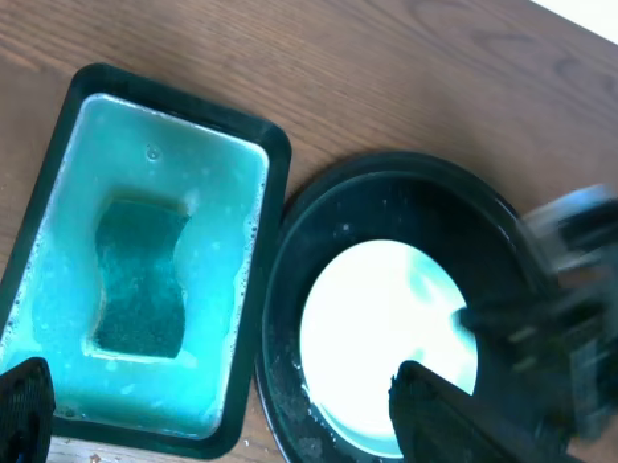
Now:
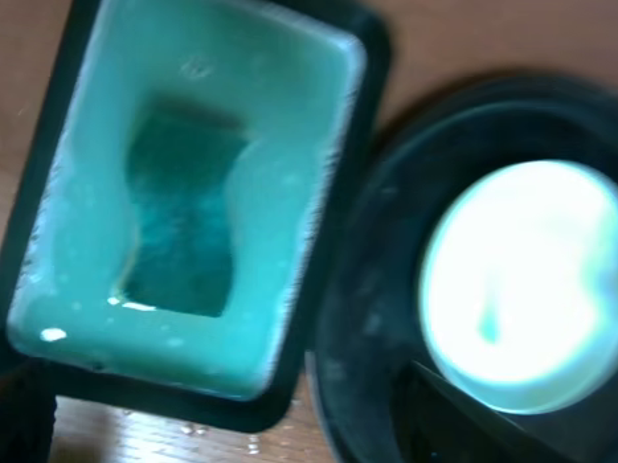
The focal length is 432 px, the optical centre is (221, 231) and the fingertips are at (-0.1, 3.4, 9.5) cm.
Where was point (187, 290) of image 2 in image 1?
[147, 335]
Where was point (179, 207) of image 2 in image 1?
[138, 268]
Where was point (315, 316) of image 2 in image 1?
[254, 358]
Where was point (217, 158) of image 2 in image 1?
[167, 229]
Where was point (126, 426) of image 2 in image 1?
out of view
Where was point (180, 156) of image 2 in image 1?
[137, 229]
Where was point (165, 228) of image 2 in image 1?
[127, 286]
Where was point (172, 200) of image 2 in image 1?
[132, 263]
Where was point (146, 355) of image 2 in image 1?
[112, 402]
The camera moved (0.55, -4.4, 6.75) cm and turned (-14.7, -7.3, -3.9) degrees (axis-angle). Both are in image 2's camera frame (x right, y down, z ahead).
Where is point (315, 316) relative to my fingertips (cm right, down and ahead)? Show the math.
Match in image 1: (254, 358)
Lens distortion: small
With the camera's turn undone = (254, 358) rotated by (14.7, 7.3, 3.9) degrees = (303, 248)
Disparity in y = 248 − 316 = -68 px
Pixels from centre = 248 − 231 = 17 px
Depth = (focal length × move down − pixels from centre × move ahead) ÷ disparity = (432 × (-4.4) − 17 × 6.75) ÷ (-68) = (-1900.8 − 114.75) ÷ (-68) = -2015.55 ÷ (-68) = 29.6 cm
Right of the camera = (x − centre x) × depth ÷ focal length = (315 − 221) × 29.6 ÷ 432 = 6.4 cm
Down from the camera = (y − centre y) × depth ÷ focal length = (316 − 231) × 29.6 ÷ 432 = 5.8 cm
Offset = (right, down, depth) − fingertips = (6.4, 5.8, 29.6) − (-0.1, 3.4, 9.5) = (6.5, 2.4, 20.1) cm
Between the fingers? no
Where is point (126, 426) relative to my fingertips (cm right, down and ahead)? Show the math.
Match in image 1: out of view, so can't triangulate
Estimated depth ≈ 28.5 cm
Right of the camera = (x − centre x) × depth ÷ focal length = (126 − 221) × 28.5 ÷ 432 = -6.3 cm
Down from the camera = (y − centre y) × depth ÷ focal length = (426 − 231) × 28.5 ÷ 432 = 12.9 cm
Offset = (right, down, depth) − fingertips = (-6.3, 12.9, 28.5) − (-0.1, 3.4, 9.5) = (-6.2, 9.5, 19.0) cm
Between the fingers? no
